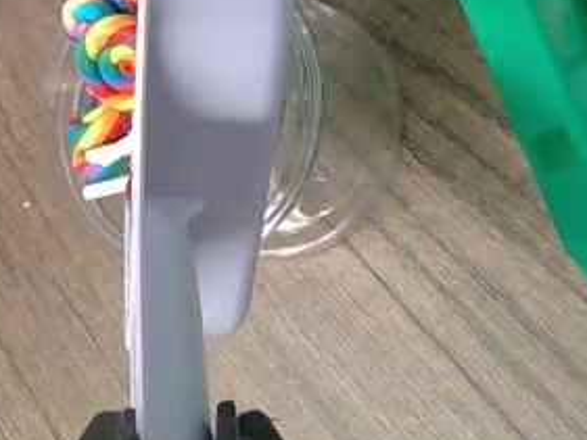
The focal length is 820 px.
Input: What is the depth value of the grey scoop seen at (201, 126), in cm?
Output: The grey scoop seen at (201, 126) appears at a camera distance of 12.3 cm.
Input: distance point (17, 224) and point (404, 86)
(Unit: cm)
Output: The segment joining point (17, 224) and point (404, 86) has a length of 16.5 cm.
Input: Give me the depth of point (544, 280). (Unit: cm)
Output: The camera is separated from point (544, 280) by 22.2 cm.
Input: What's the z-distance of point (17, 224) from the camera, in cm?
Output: From the lens, point (17, 224) is about 31.5 cm away.
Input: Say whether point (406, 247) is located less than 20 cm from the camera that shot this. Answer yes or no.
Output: no
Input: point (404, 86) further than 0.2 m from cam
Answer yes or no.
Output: yes
